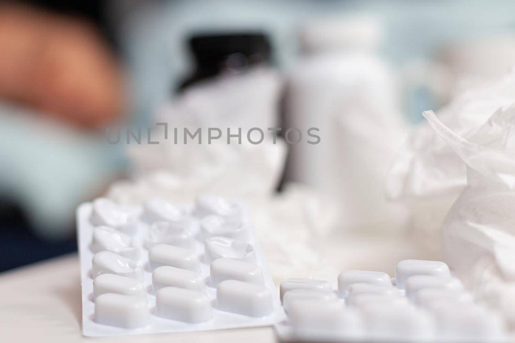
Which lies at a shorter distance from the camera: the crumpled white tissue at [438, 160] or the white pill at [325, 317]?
The white pill
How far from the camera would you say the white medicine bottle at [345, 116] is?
0.441 m
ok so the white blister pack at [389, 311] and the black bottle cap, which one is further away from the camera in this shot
The black bottle cap
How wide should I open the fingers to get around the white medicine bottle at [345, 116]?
0.054 m
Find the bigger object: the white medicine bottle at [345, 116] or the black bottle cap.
The white medicine bottle
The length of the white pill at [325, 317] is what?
0.019 m
